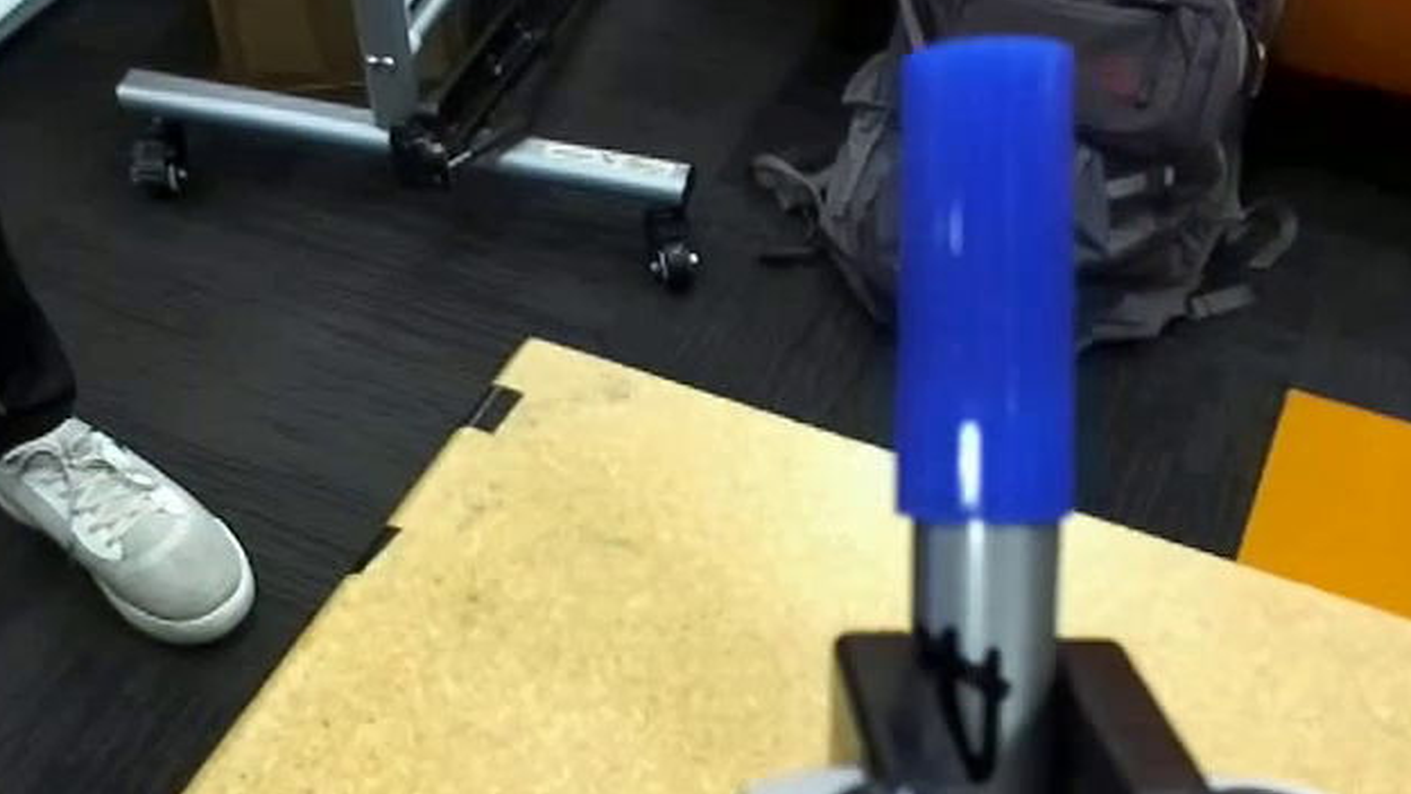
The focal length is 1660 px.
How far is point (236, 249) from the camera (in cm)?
172.0
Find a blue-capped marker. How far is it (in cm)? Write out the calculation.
Location: (991, 87)
Opposite edges: (898, 470), (1072, 470)
Span in pixels = 1072 - 898 = 174 px
Physical span ≈ 1.7 cm
Distance = focal length · physical span / span in pixels = 1660 · 1.7 / 174 = 16.2 cm
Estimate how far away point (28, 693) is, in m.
1.371
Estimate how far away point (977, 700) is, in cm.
15.8
